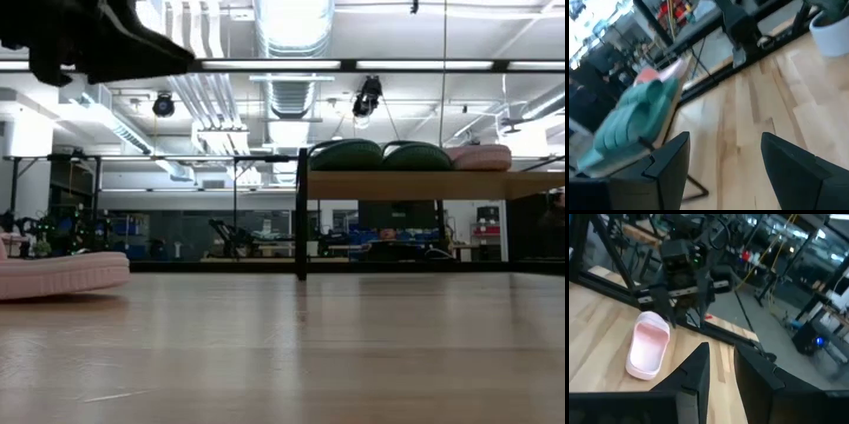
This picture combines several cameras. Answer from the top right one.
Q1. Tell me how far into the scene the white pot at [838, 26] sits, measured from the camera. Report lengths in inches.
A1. Approximately 14.4 in

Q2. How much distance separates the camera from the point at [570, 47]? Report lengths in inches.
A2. Approximately 165.1 in

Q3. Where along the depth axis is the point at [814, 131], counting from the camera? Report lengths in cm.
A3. Approximately 31.5 cm

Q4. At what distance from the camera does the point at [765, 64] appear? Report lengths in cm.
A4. Approximately 57.1 cm

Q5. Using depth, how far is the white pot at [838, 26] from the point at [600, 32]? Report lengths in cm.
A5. Approximately 509.2 cm

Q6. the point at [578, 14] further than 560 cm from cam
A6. No

